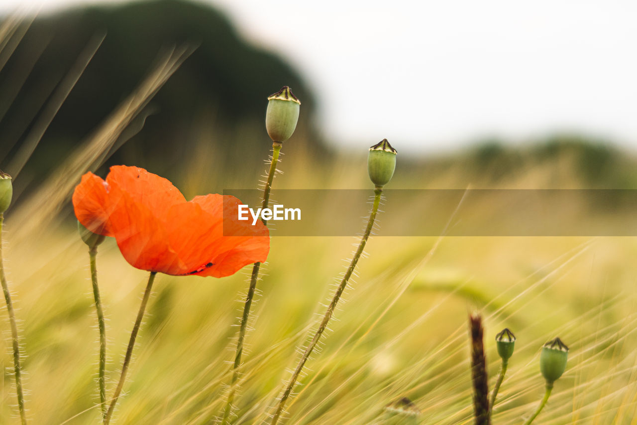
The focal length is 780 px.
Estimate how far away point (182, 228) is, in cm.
23.8
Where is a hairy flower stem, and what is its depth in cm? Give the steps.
Position in the image: (250, 289)
Edges: (225, 423), (278, 141)
Size in pixels = sqrt((278 - 225)^2 + (423 - 141)^2) = 287 px
Real size: about 9.3 cm
Distance = focal length * real size / size in pixels = 780 * 9.3 / 287 = 25.3 cm
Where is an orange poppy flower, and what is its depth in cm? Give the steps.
Position in the image: (168, 224)
Edges: (74, 194), (265, 257)
Size in pixels = sqrt((265 - 74)^2 + (257 - 194)^2) = 201 px
Real size: about 6.3 cm
Distance = focal length * real size / size in pixels = 780 * 6.3 / 201 = 24.4 cm
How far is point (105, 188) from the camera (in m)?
0.24
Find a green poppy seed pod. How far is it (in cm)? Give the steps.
Position in the image: (281, 114)
Edges: (277, 141), (286, 85)
Size in pixels = sqrt((286 - 277)^2 + (141 - 85)^2) = 57 px
Real size: about 1.8 cm
Distance = focal length * real size / size in pixels = 780 * 1.8 / 57 = 24.6 cm
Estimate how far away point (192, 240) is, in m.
0.24
